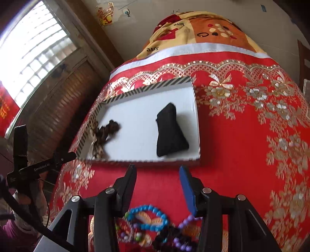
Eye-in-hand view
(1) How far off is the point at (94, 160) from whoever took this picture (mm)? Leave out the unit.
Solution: 245
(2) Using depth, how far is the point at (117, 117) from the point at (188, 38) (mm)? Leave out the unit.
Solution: 398
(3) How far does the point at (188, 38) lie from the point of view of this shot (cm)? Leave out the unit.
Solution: 32.7
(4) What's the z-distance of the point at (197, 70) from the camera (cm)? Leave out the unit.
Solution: 30.2
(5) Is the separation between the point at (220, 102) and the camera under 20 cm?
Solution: no
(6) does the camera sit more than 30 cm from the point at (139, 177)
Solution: no
